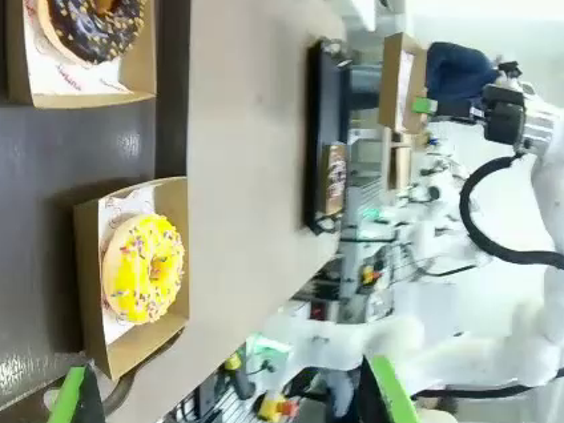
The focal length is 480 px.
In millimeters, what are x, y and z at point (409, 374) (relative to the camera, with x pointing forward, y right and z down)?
(976, 277, 349)

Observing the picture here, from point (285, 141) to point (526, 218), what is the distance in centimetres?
341.8

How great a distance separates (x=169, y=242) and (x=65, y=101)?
162 millimetres

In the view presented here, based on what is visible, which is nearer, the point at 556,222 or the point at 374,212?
the point at 556,222

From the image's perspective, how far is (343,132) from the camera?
1132 mm

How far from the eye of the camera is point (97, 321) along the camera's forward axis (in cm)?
32.7

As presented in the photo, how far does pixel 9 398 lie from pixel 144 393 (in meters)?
0.18

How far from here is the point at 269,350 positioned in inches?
44.25

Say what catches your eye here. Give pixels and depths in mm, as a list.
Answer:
- yellow donut (142,269): 364 mm

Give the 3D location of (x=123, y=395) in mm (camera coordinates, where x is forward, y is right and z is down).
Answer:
(355, -127, 150)

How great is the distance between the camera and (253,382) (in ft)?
3.38

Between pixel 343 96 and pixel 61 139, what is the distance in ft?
2.92

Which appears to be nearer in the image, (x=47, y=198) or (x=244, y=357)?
(x=47, y=198)

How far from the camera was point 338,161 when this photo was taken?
983mm

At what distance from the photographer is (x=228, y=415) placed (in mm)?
1015

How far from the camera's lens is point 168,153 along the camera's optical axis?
430 millimetres

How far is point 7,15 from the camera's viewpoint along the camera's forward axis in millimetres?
245

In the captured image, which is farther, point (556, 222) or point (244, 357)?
point (244, 357)
